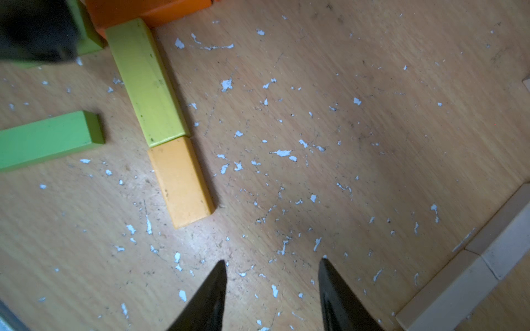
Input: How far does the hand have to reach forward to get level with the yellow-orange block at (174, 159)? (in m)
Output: 0.063 m
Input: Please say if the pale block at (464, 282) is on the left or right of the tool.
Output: right
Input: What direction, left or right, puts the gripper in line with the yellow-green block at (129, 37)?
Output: left
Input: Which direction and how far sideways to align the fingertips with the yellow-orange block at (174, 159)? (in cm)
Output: left: 7.1 cm
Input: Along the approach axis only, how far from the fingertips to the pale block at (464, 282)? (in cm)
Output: 3.9 cm
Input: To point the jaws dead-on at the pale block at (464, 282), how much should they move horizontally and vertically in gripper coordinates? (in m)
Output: right: 0.170 m, then down: 0.068 m
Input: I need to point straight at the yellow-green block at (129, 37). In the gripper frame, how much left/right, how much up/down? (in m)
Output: left: 0.105 m, then up: 0.106 m
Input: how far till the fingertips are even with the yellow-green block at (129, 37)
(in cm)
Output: 10.2 cm
